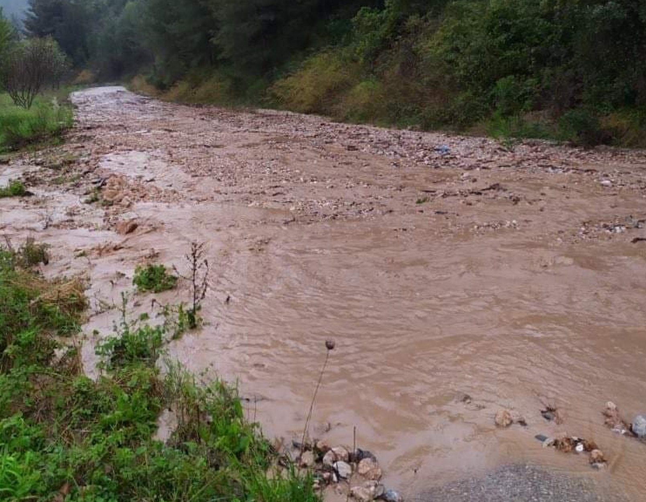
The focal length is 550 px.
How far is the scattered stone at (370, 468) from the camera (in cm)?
290.8
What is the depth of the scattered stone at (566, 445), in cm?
296.3
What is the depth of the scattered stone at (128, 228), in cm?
750.0
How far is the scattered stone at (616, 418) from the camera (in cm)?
314.8
